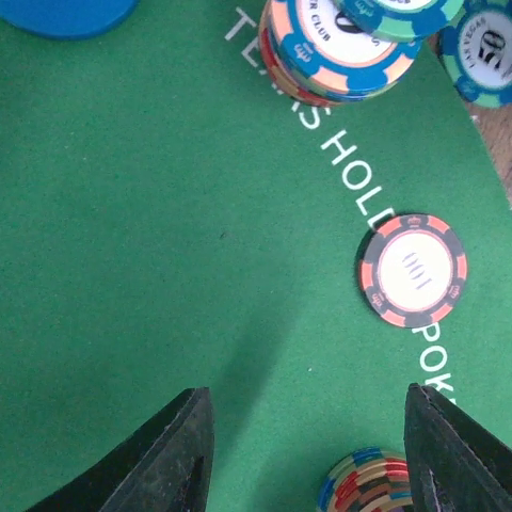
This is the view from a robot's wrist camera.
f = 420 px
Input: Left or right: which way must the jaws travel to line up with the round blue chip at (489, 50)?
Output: Right.
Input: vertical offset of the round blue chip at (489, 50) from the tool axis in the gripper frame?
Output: Up 7.7 centimetres.
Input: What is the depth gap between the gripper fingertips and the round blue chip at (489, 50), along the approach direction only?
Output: 9.6 centimetres.
